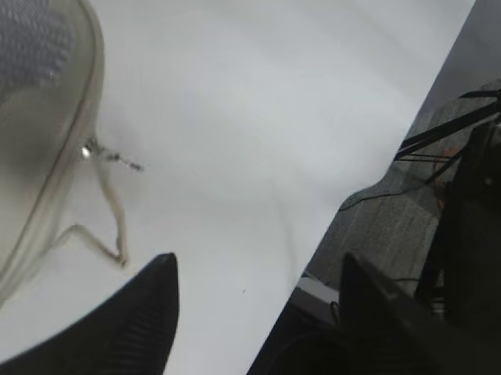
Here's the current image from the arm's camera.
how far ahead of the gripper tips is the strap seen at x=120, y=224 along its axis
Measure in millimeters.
155 millimeters
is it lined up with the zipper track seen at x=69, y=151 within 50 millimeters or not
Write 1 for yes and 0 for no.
0
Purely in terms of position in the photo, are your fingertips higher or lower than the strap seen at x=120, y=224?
lower
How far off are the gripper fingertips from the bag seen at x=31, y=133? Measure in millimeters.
105 millimeters
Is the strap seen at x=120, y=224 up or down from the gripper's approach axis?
down
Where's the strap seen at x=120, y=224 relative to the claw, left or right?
left
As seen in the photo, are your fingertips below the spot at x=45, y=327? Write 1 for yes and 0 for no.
0
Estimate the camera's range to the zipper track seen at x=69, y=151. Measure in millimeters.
153 millimeters
